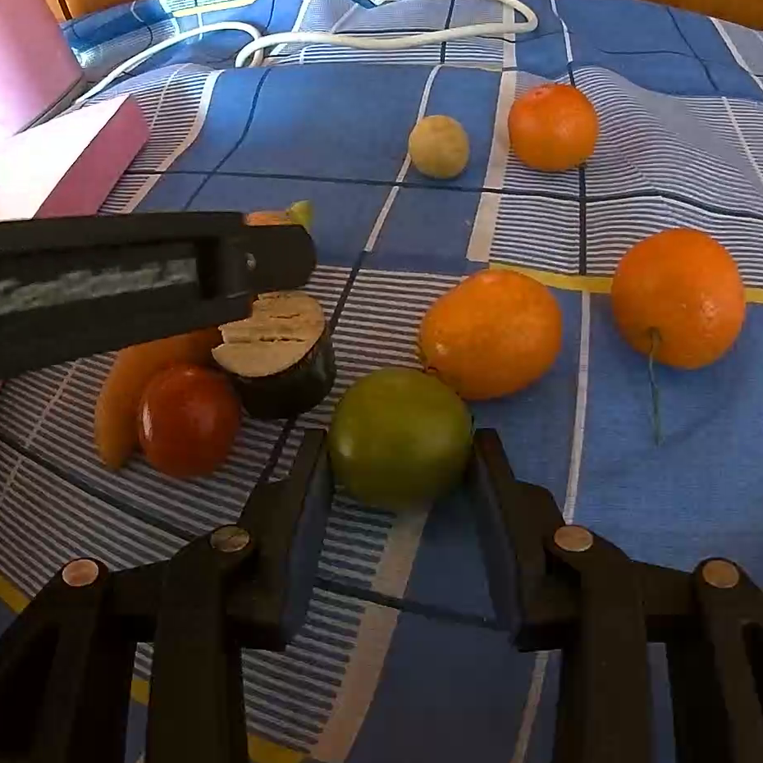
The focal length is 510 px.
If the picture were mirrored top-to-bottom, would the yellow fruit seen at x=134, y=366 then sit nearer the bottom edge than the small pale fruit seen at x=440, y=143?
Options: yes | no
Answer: no
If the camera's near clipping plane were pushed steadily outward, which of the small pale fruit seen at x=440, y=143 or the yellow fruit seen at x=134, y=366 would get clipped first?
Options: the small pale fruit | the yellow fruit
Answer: the yellow fruit
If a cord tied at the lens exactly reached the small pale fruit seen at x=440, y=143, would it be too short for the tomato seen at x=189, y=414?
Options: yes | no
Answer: no
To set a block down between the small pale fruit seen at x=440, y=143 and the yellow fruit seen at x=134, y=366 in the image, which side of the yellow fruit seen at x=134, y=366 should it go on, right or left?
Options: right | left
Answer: right
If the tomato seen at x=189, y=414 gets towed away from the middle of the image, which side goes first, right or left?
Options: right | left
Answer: left
